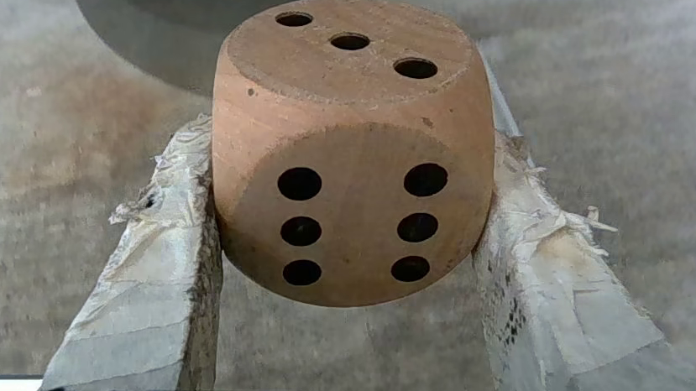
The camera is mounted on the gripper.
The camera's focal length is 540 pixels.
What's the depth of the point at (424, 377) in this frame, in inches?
26.7 inches
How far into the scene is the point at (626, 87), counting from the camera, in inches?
35.2 inches
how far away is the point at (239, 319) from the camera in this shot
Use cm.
70.8 centimeters
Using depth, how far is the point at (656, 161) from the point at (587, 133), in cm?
10.0 centimeters
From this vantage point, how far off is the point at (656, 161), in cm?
82.8 centimeters
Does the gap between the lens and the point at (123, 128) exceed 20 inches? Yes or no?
yes
